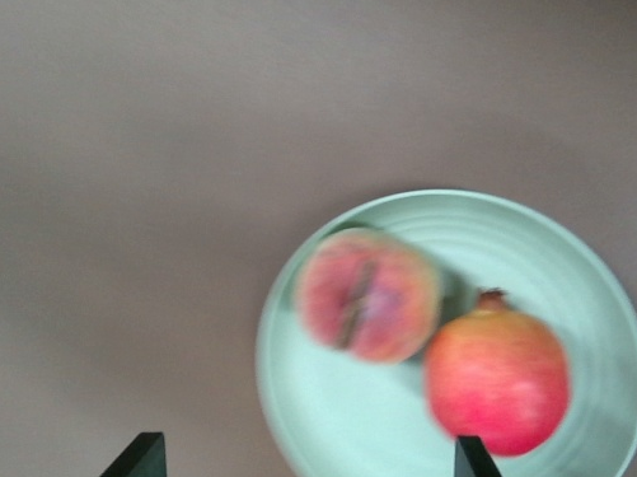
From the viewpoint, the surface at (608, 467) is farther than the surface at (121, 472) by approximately 133 mm.
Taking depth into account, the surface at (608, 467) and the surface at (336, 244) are 197 mm apart.
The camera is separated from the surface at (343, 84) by 310 mm.
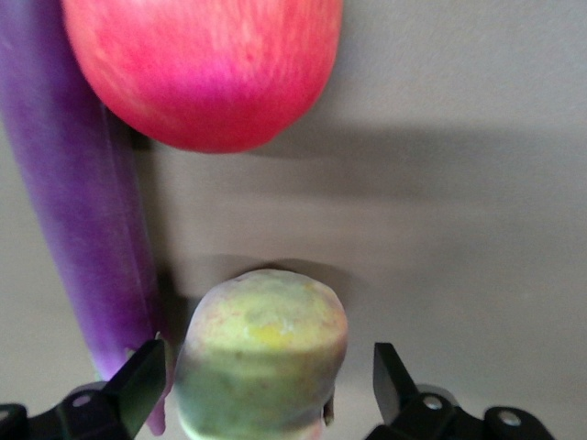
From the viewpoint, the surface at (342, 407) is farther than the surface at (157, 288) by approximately 35 mm.
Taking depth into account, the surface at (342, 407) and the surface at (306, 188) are 135 mm apart.
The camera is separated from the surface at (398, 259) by 171 mm.
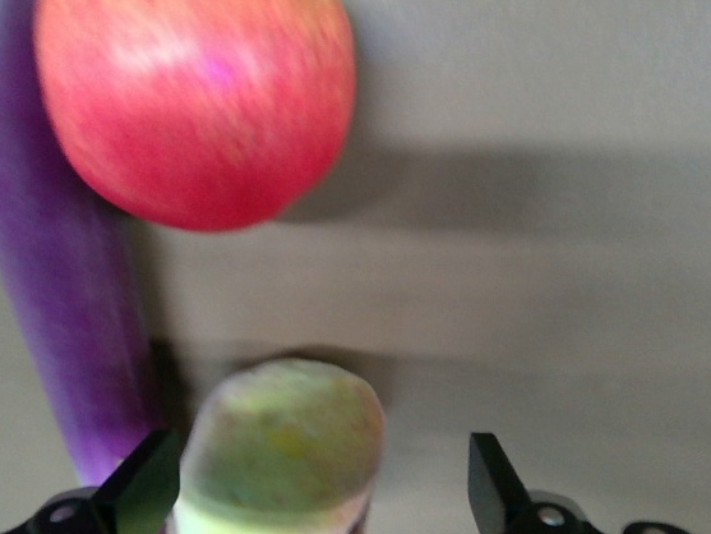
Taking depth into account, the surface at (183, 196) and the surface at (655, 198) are 155 mm apart.
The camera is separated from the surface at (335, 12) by 114 mm.
